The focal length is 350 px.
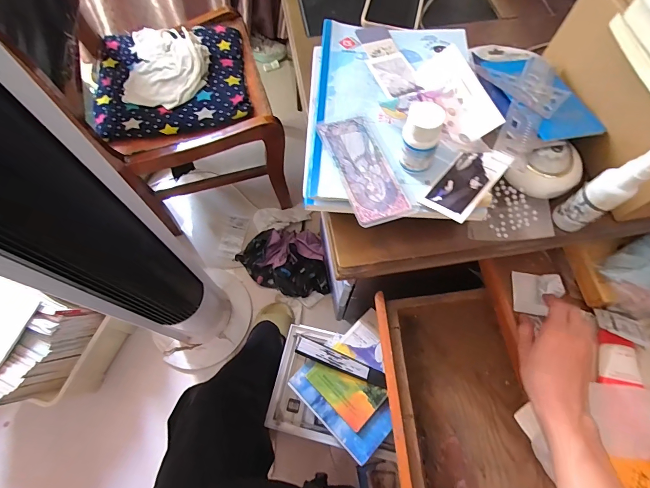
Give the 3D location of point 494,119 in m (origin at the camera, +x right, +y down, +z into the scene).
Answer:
(0.166, -0.122, 0.339)

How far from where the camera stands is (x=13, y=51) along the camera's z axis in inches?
23.99

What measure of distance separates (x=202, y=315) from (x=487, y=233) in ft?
2.82

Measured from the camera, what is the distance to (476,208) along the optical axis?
0.32m

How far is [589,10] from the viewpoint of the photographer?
0.38 metres

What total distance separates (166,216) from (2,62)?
33.50 inches

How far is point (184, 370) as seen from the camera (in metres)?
1.02

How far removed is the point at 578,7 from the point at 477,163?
0.23 m

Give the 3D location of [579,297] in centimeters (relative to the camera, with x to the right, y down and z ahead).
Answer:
(36.9, 7.8, 50.0)

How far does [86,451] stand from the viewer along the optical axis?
1077 mm

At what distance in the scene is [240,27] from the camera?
101.4 cm

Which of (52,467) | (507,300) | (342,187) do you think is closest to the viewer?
(342,187)

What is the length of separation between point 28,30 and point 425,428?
105.7 centimetres

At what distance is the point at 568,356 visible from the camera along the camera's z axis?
373 millimetres

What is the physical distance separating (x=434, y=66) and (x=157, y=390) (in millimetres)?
1247

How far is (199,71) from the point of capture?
90.1 centimetres

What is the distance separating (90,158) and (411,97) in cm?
39.0

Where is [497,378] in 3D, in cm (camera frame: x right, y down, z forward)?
(30.2, 23.5, 60.4)

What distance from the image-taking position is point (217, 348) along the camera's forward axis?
1.05 metres

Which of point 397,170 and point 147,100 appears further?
point 147,100

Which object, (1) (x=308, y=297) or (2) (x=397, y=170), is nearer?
(2) (x=397, y=170)

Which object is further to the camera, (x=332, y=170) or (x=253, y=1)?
(x=253, y=1)

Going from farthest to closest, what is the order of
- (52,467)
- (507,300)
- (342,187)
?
(52,467)
(507,300)
(342,187)
